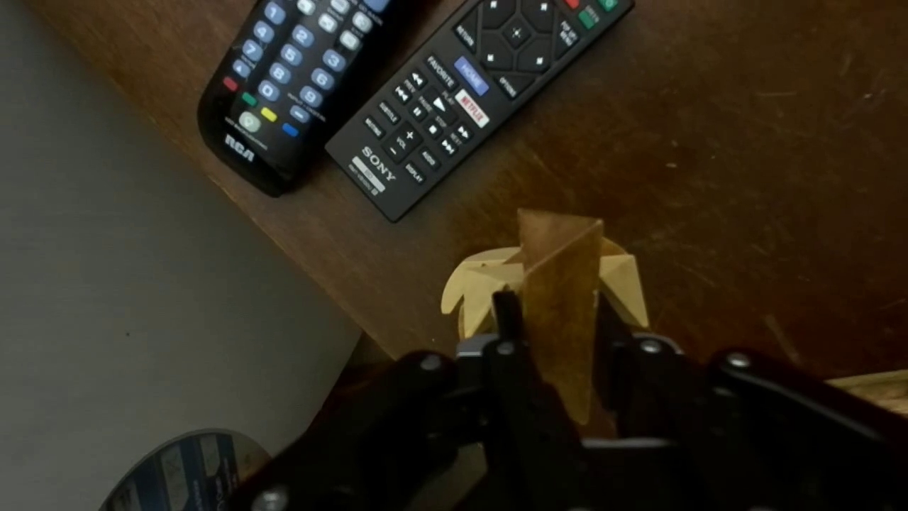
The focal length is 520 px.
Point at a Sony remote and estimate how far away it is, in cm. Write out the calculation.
Location: (461, 103)
Endpoints: (438, 30), (513, 113)
Span in pixels = sqrt((513 - 438)^2 + (113 - 30)^2) = 112 px
Actual span ≈ 4.2 cm
Distance from the camera = focal length * actual span / span in pixels = 520 * 4.2 / 112 = 19.5 cm
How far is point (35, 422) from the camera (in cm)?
26.8
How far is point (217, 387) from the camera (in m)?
0.421
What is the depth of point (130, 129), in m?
0.337
